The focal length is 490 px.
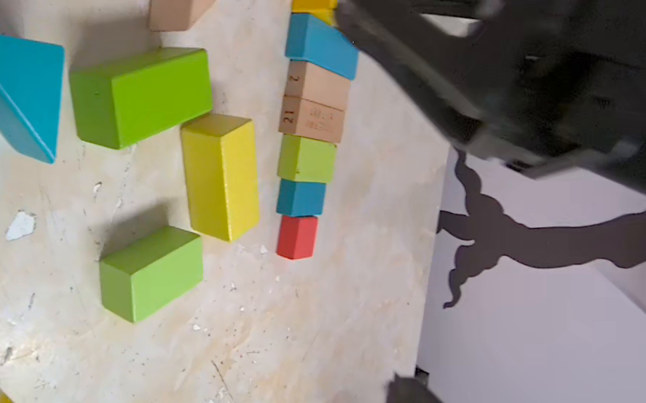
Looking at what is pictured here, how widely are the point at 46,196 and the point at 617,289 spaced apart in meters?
0.772

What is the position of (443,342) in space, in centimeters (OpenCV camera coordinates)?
(16.9, 19.9, 88.1)

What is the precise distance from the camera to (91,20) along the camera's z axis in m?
0.191

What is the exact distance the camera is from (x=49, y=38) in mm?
173

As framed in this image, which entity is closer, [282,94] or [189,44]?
[189,44]

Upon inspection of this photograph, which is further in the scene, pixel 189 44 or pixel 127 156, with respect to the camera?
pixel 189 44

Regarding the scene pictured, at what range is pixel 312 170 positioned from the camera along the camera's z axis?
1.235 feet

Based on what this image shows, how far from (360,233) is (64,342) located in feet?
1.151

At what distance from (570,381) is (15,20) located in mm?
830

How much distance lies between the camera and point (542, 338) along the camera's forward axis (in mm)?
826

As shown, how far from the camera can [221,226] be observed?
27.0 centimetres

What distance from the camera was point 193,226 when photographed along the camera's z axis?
0.280 m

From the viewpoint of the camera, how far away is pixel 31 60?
0.141 metres

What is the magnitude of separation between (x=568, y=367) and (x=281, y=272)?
0.562 m

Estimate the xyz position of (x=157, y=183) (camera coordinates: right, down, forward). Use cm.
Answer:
(-8.8, -0.8, 25.1)

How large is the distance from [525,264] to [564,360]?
0.401 ft

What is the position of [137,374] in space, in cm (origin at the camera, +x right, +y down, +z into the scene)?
(-10.3, 9.0, 26.5)

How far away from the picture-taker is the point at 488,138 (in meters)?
0.177

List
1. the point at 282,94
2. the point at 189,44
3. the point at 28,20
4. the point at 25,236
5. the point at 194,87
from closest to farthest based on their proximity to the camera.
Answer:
the point at 28,20, the point at 25,236, the point at 194,87, the point at 189,44, the point at 282,94

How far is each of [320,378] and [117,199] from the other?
329 mm

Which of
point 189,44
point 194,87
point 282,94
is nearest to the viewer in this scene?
point 194,87

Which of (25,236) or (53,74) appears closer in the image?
(53,74)

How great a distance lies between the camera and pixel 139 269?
0.218 m
